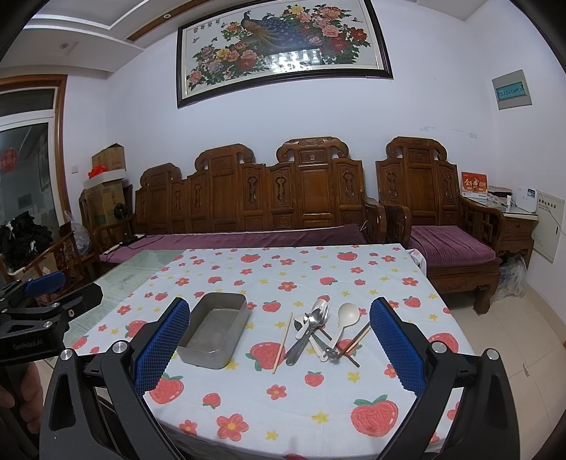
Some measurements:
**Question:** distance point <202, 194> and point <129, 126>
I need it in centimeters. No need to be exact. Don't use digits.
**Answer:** one hundred thirty-one centimetres

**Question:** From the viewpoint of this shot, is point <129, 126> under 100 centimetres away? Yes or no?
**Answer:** no

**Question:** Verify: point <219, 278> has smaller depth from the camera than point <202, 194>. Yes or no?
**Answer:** yes

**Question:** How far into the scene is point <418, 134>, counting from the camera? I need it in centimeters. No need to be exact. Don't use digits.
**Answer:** one hundred thirty-four centimetres

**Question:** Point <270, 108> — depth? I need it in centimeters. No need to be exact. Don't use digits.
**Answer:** one hundred fifty-one centimetres

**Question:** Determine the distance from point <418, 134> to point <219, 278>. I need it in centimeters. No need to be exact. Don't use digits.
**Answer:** one hundred sixty-four centimetres

